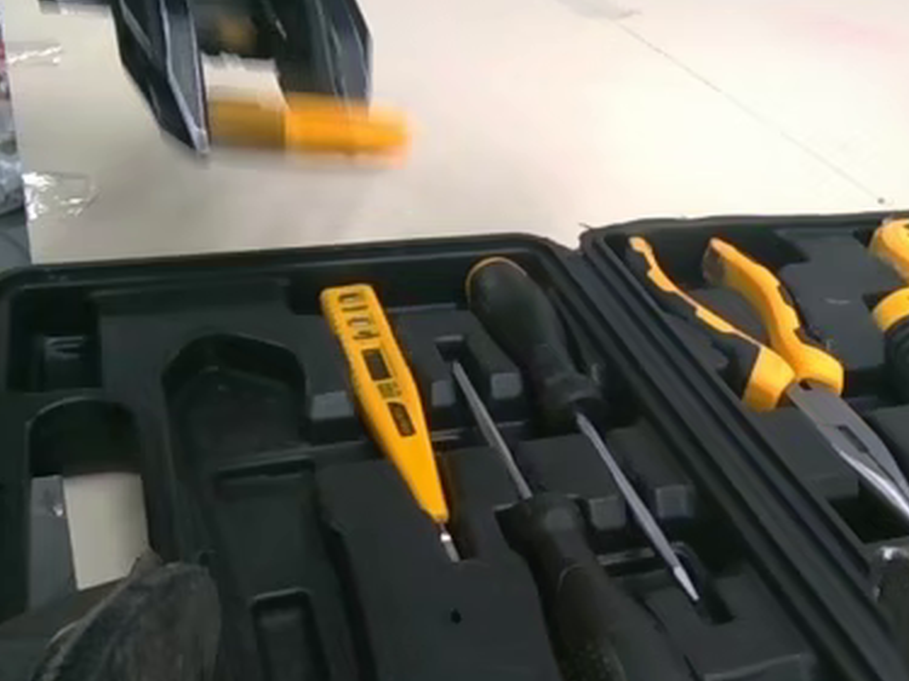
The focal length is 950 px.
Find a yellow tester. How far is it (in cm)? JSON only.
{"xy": [384, 381], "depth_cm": 28.0}
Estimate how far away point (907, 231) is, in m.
0.37
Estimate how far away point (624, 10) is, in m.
0.69
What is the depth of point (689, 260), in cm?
36.2
